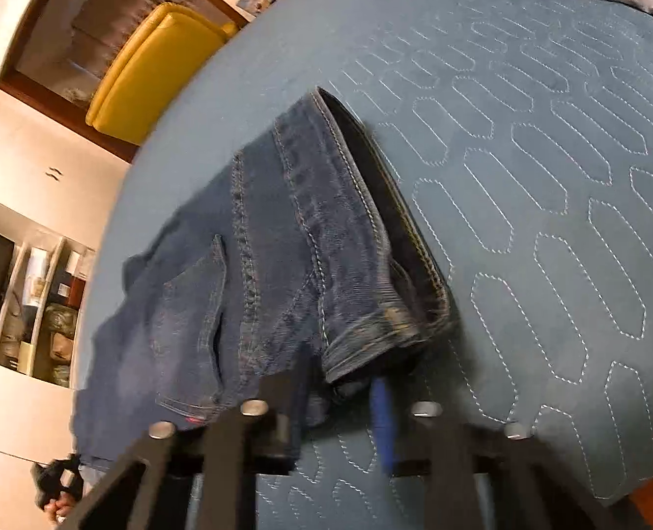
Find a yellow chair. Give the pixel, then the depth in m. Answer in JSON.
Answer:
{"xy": [156, 64], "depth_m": 1.098}

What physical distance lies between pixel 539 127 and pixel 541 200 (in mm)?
62

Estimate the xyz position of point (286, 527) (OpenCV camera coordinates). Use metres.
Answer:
(-0.033, 0.195, 0.158)

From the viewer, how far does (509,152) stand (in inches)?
6.44

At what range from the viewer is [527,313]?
12.9 cm

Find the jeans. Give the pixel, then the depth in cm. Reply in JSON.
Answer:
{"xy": [264, 256], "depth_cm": 20.0}

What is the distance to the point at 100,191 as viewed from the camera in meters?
1.946

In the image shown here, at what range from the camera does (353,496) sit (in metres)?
0.143

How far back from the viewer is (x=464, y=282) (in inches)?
6.18

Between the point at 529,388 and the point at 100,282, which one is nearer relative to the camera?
the point at 529,388

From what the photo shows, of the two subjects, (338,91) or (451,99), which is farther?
(338,91)

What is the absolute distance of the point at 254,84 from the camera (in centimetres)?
50.3

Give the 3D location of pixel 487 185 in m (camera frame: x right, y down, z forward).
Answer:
(0.102, -0.051, 0.167)

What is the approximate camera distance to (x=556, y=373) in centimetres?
10.8

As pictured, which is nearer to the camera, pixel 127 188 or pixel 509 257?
pixel 509 257

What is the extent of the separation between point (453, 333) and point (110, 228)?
1.288 meters

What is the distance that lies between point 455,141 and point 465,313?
0.415ft

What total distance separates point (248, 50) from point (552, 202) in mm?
926

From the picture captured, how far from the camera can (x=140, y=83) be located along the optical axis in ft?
3.751
